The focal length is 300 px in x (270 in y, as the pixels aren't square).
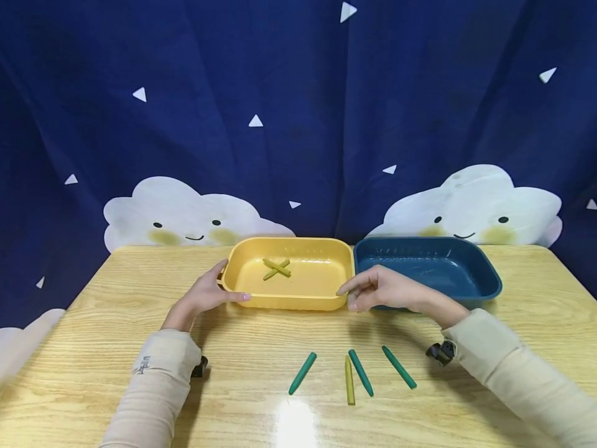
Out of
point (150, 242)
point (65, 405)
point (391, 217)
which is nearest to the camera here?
point (65, 405)

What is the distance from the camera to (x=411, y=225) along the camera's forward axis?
2.086ft

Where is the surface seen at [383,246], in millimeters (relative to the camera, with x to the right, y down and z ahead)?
(178, 53, 626)

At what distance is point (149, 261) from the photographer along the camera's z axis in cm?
68.2

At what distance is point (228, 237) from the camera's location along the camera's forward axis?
2.254 ft

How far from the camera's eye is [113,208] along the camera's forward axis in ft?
2.07

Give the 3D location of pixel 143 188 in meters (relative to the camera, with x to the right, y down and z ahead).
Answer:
(-0.304, -0.078, 0.582)

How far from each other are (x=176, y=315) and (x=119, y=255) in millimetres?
377

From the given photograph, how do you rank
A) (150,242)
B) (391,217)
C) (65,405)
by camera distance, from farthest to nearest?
(150,242)
(391,217)
(65,405)

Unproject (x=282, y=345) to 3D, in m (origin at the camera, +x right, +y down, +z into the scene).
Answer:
(-0.026, 0.227, 0.499)

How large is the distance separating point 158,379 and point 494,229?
0.68 m

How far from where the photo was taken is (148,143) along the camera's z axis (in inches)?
20.11

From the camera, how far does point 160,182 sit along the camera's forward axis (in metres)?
0.57

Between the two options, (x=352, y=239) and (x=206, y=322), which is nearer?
(x=206, y=322)

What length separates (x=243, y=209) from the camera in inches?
24.53

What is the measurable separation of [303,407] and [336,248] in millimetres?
331

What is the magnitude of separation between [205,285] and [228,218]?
0.21m

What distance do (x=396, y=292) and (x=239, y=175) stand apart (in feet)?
1.18

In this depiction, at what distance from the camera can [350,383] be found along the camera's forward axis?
1.458 ft

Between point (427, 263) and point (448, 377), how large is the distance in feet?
0.80

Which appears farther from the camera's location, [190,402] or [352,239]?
[352,239]

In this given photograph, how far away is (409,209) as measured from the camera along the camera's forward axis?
613 mm

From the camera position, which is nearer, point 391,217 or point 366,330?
point 366,330
